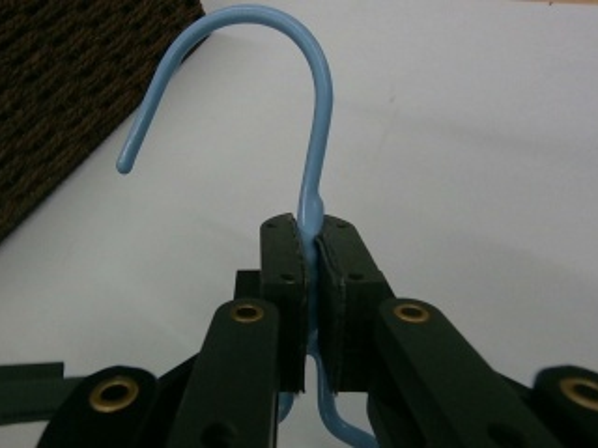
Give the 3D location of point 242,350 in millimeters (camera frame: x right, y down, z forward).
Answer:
(-9, 19, 62)

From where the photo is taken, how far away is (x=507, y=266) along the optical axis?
16.0 cm

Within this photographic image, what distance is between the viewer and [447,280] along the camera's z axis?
162 mm

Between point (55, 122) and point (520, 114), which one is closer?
point (520, 114)

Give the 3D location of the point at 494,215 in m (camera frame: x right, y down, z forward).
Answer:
(0.080, -0.003, 0.173)

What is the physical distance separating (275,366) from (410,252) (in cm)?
12.4

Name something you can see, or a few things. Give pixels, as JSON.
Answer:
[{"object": "hook", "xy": [313, 64]}]

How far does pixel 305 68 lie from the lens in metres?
0.26

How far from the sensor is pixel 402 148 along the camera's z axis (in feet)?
0.67

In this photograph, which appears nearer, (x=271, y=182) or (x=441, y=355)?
(x=441, y=355)

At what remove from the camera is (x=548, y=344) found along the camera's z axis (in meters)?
0.14

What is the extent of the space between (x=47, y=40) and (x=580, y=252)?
281mm

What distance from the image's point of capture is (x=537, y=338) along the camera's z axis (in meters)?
0.14

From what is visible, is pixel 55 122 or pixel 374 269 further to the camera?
pixel 55 122

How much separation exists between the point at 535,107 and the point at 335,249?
158mm

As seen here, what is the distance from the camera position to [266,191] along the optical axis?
0.21m

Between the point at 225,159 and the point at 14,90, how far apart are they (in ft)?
0.41

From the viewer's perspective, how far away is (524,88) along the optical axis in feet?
0.68
